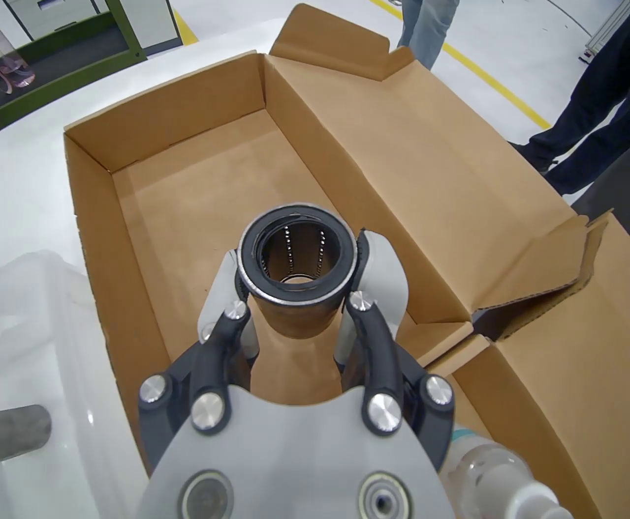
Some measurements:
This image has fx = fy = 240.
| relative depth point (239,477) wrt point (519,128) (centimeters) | -114.1 |
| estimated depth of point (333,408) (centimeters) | 5.8 |
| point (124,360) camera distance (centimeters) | 14.6 |
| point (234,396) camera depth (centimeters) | 6.1 |
